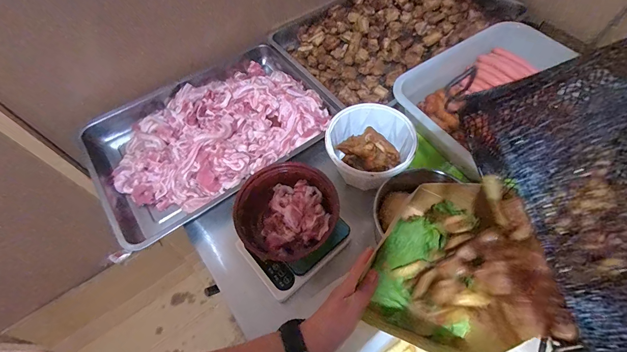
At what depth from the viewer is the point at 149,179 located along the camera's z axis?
623 millimetres

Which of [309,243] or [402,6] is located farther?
[402,6]

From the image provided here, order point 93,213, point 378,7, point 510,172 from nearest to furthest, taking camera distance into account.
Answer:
point 93,213 < point 510,172 < point 378,7

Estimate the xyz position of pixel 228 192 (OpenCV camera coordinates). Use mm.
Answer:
(-161, 31, 596)

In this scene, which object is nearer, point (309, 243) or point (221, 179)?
point (309, 243)

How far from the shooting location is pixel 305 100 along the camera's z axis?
0.68 m

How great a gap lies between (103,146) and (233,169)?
0.32 metres

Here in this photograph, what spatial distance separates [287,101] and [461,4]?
0.53 metres

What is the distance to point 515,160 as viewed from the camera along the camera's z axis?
0.57 m

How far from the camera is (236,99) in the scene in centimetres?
69.2

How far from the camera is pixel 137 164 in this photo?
628 millimetres

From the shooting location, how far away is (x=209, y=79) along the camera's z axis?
73.2 cm

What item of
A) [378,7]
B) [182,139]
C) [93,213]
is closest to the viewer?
[93,213]

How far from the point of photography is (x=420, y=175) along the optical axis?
53.8 centimetres

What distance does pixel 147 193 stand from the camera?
23.72 inches

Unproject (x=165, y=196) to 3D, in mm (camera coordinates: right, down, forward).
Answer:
(-286, 39, 606)

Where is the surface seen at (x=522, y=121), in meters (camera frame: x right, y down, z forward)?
(0.376, -0.098, 0.561)

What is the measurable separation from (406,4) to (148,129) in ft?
2.34

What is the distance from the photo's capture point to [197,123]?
25.39 inches

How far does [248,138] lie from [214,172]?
0.10 m

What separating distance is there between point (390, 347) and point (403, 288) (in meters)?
0.10

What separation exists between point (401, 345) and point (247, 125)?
0.49 m
